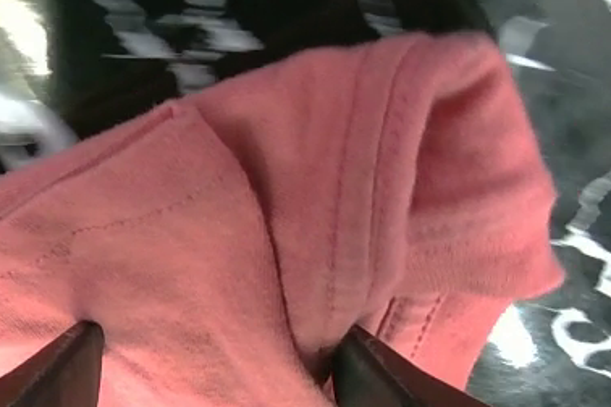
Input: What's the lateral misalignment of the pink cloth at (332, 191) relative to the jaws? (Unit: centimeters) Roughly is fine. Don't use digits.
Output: Right by two centimetres.
